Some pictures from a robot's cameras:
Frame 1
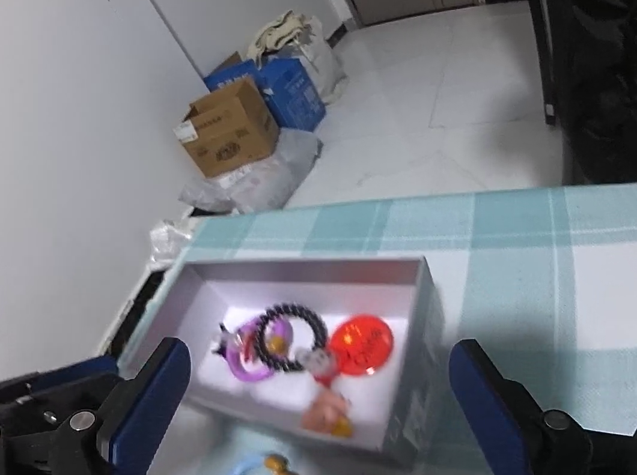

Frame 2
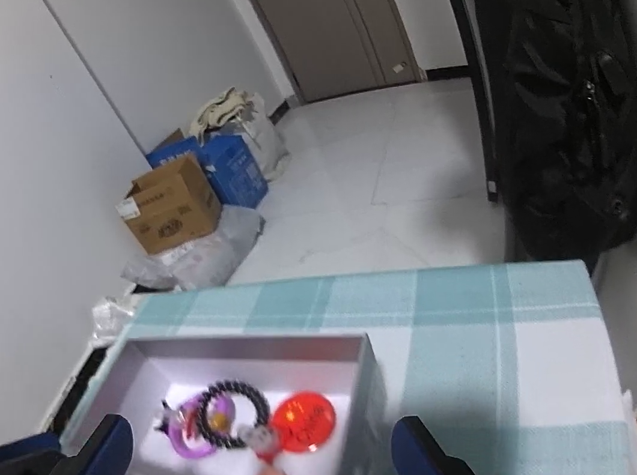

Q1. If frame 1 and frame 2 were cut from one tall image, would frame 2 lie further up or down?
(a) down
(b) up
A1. b

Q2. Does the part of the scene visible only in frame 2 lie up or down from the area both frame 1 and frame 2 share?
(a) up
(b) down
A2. a

